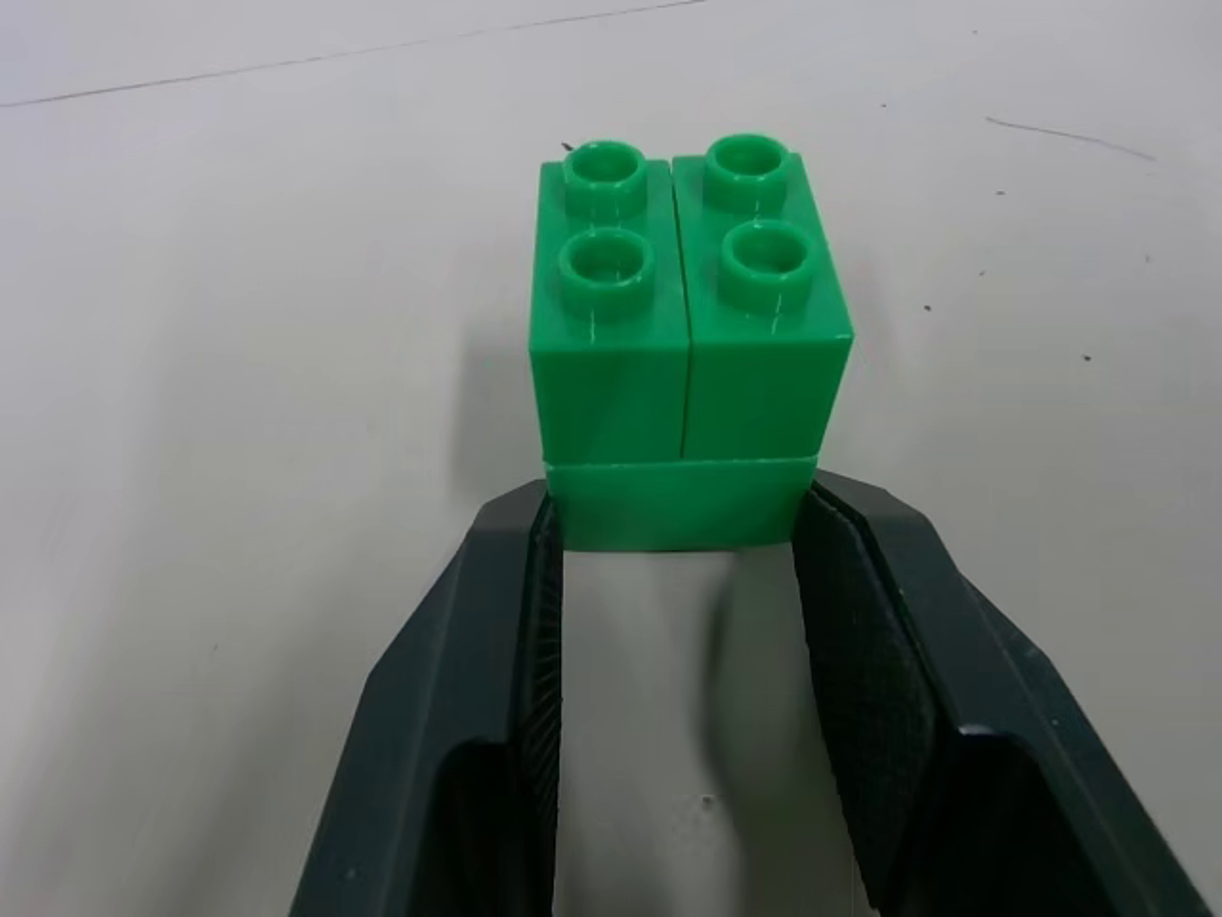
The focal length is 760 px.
Before I do anything, I need to know how wide the green cube is. In centimetres, please. No need to be exact. Answer in a sentence.
The width of the green cube is 3 centimetres.
From this vantage point, how far off is the green cube? In centimetres, please. No need to be exact. Answer in a sentence.
The green cube is at a depth of 8 centimetres.
Need the green cube's length. In centimetres, please. No need to be exact. Answer in a sentence.
The estimate for the length of the green cube is 5 centimetres.
